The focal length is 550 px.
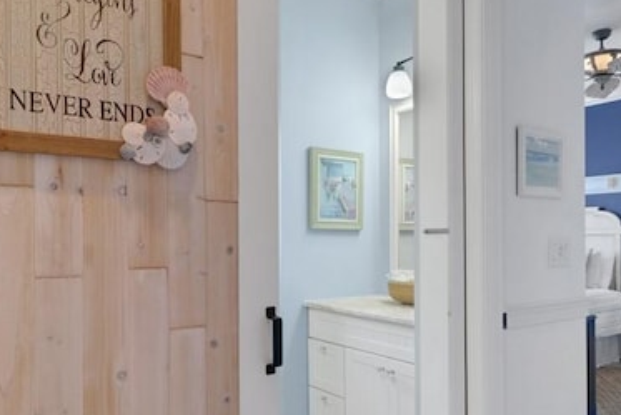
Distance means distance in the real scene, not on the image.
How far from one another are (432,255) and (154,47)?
1243mm

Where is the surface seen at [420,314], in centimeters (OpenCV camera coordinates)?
(41, 40, 203)

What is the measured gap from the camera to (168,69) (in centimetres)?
111

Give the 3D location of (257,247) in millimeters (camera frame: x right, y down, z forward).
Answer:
(-117, 90, 1213)

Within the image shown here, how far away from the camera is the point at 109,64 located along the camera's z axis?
41.6 inches

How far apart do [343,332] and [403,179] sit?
108cm

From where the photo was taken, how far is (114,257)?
1033mm

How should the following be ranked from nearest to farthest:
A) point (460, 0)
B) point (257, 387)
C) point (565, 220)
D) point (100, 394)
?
point (100, 394) < point (257, 387) < point (460, 0) < point (565, 220)

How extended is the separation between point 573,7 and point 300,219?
1.65 m

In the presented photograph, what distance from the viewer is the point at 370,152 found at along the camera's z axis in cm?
349

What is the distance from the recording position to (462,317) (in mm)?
1935

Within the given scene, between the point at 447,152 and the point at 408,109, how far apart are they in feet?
4.97

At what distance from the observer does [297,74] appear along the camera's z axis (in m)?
3.19

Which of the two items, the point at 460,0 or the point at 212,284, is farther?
the point at 460,0

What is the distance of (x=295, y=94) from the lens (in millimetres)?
3172

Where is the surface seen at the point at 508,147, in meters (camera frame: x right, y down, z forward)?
(0.75, -0.22, 2.14)

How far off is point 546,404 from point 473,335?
2.02 feet

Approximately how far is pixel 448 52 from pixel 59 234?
1478 millimetres

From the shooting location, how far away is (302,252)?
3142 mm

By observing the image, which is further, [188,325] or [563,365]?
[563,365]

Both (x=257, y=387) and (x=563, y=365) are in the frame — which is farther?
(x=563, y=365)

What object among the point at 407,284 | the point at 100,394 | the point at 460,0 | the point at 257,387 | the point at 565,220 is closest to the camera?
the point at 100,394

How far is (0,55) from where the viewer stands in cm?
95
